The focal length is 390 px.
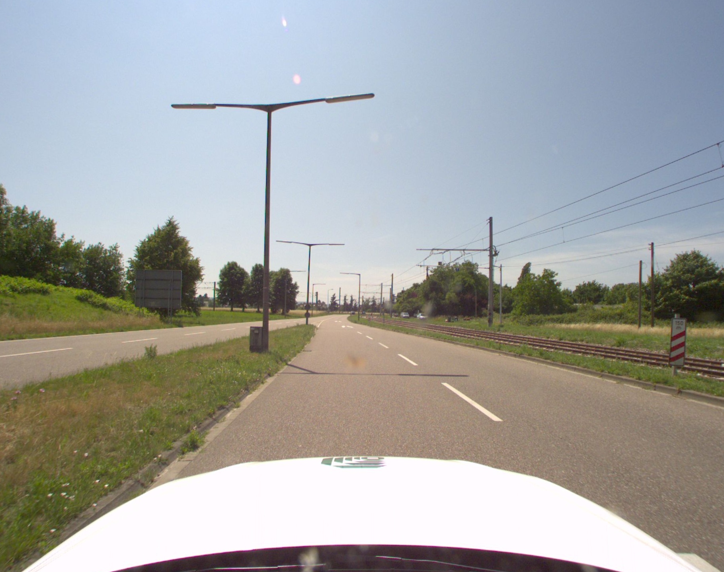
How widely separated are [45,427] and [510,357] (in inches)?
498

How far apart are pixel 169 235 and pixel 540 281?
169ft

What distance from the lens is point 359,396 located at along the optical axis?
6808 mm

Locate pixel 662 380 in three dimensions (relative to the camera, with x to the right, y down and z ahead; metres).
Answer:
(5.90, 1.86, 7.72)

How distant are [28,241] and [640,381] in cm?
6224

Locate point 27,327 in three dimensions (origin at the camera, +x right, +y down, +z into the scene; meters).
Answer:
(-16.16, 1.99, 17.90)

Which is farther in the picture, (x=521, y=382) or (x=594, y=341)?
(x=594, y=341)

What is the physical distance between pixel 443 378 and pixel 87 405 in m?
6.76

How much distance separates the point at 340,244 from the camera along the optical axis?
41.7m

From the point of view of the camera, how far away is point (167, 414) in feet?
15.8

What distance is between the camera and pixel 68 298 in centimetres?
3544

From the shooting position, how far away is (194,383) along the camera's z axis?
684cm

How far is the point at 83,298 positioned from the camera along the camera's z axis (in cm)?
3668

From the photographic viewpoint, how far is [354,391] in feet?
23.7

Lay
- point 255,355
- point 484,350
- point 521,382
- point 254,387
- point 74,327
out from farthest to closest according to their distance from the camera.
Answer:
point 74,327 → point 484,350 → point 255,355 → point 521,382 → point 254,387

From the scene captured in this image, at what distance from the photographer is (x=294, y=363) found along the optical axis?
11.6 meters

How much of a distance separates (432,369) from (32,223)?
61915 mm

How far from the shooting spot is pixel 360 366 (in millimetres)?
10974

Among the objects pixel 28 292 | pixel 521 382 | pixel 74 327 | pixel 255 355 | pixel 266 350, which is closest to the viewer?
pixel 521 382

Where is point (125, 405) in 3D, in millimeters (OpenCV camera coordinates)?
(-3279, 1638, 5135)

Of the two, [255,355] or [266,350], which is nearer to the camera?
[255,355]

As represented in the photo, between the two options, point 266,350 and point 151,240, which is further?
point 151,240

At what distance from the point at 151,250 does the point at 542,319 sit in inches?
1838
